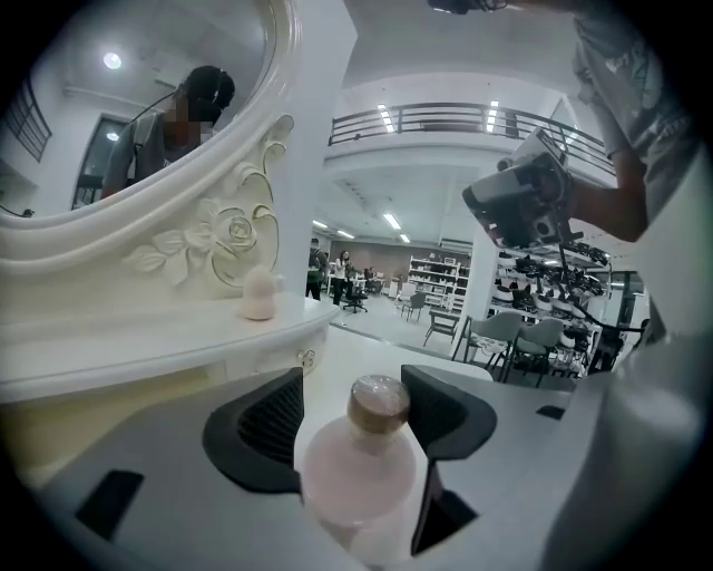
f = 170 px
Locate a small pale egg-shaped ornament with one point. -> [259, 294]
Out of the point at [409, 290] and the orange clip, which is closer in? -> Not found.
